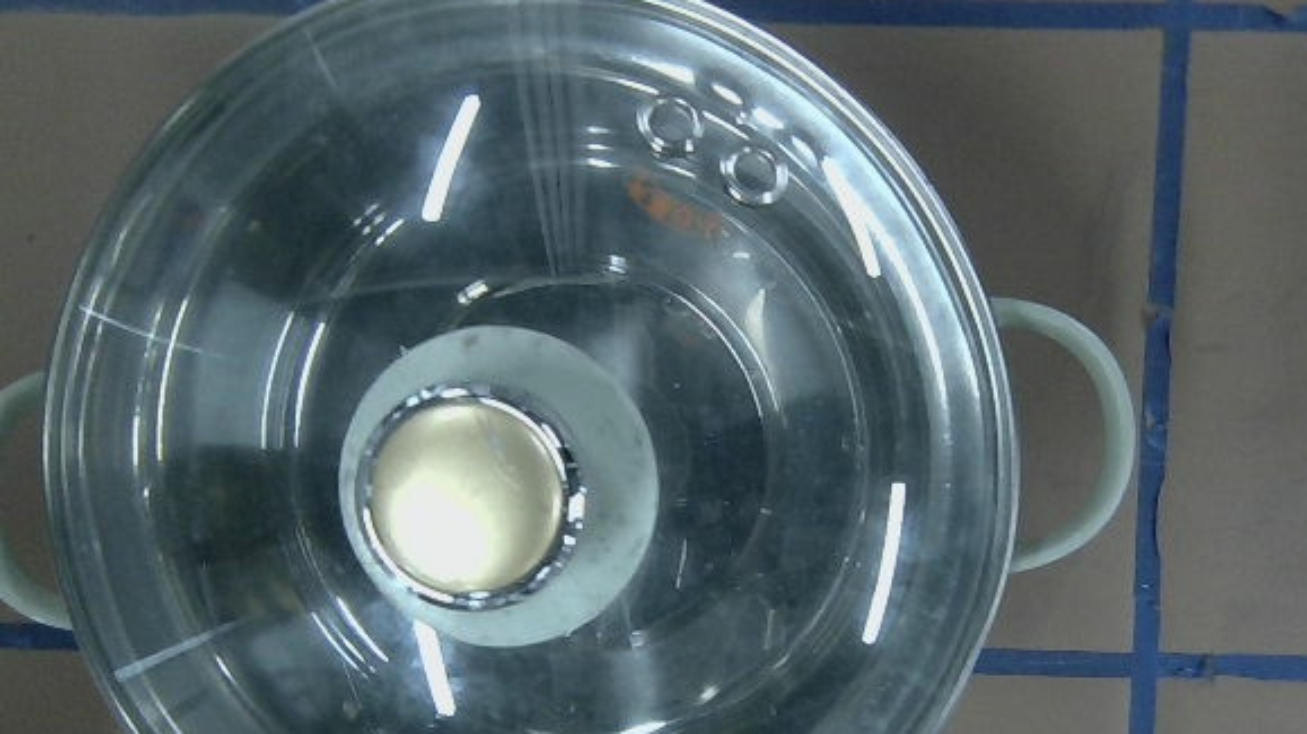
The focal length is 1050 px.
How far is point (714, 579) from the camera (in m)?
0.356
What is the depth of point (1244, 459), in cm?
39.2
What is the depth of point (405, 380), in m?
0.228
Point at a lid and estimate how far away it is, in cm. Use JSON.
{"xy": [529, 443], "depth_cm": 20.4}
